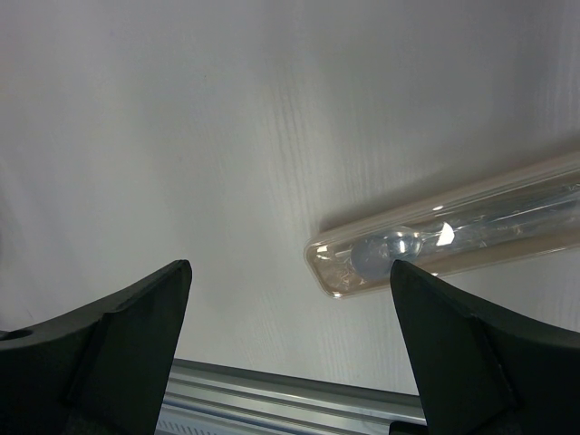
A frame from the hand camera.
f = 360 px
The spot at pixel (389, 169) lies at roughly 228 mm from the camera.
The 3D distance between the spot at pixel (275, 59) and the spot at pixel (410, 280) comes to 164 mm.
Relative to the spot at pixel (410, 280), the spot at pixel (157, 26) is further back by 113 mm.
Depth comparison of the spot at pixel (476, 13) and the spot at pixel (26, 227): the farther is the spot at pixel (26, 227).
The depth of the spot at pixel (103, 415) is 82 mm.
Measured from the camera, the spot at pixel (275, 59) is 221 mm away.
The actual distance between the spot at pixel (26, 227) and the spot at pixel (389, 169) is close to 406 mm.
